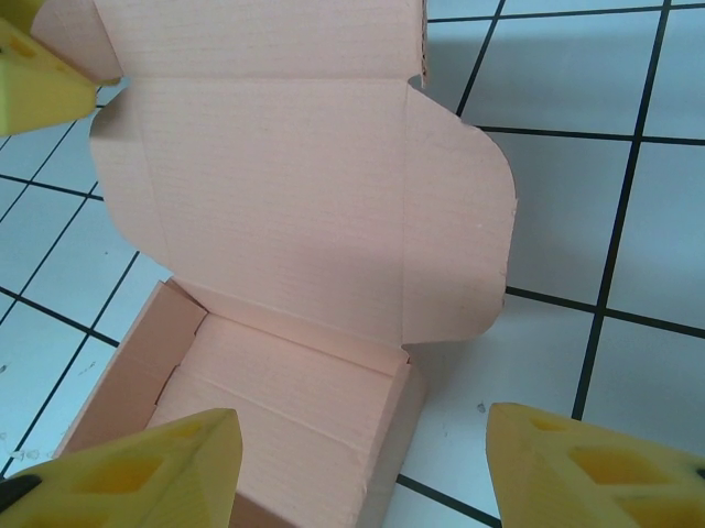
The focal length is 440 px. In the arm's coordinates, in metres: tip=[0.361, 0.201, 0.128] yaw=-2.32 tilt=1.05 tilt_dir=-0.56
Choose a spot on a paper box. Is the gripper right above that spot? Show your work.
Paper box: at (297, 220)
Going straight down, the gripper lands at: (448, 480)
Gap right in the picture ≈ -0.036 m
Gap up in the picture ≈ 0.090 m
Picture right, in the arm's axes = (cos(yaw), sin(yaw)) = (cos(-2.32), sin(-2.32)) = (-0.681, -0.732)
Picture up, in the arm's axes = (-sin(yaw), cos(yaw)) = (0.732, -0.681)
Move = gap right * picture right + gap up * picture up = -0.036 * (-0.681, -0.732) + 0.090 * (0.732, -0.681) = (0.090, -0.035) m
Goal = tip + move = (0.361, 0.201) + (0.090, -0.035) = (0.451, 0.166) m
Distance to move = sqrt(0.090^2 + (-0.035)^2) = 0.097 m
Lined up (within 0.02 m)? 0.097 >= 0.02, so no
